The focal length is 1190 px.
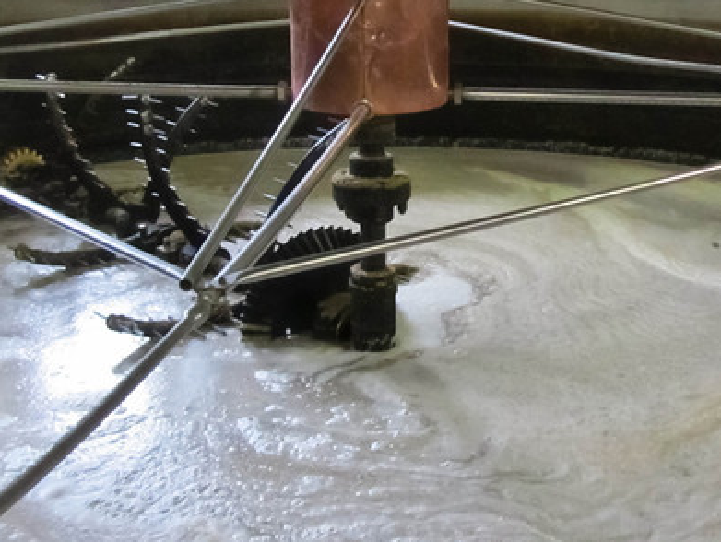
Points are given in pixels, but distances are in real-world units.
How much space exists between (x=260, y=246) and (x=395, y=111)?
632 mm

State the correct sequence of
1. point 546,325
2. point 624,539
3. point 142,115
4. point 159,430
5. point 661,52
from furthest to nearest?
point 661,52 → point 142,115 → point 546,325 → point 159,430 → point 624,539

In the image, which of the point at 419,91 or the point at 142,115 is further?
the point at 142,115

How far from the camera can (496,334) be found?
2.60m

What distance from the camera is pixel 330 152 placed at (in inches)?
75.5

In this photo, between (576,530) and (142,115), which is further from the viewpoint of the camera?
(142,115)

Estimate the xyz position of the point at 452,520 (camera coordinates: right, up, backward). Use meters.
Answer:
(0.15, -0.40, -1.91)

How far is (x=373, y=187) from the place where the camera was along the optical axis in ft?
7.96

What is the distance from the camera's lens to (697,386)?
92.1 inches

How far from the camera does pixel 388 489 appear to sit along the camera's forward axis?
6.59 feet

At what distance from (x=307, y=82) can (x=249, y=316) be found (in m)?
0.72

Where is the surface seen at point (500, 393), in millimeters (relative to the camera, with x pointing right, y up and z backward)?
(277, -241, -2336)

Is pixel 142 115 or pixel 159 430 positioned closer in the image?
pixel 159 430

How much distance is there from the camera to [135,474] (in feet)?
6.82

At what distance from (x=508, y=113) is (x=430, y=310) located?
1563mm

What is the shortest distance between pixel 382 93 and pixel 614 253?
1.09 m

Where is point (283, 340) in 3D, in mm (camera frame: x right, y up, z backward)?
(-169, -151, -2630)

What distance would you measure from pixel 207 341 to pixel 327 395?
40 cm

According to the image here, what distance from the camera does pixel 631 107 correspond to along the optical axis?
3958 millimetres

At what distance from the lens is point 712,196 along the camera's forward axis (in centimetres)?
357

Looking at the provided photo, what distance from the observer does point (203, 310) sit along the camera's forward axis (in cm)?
165

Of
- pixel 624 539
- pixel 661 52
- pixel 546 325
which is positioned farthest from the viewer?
pixel 661 52

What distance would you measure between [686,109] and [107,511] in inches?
100
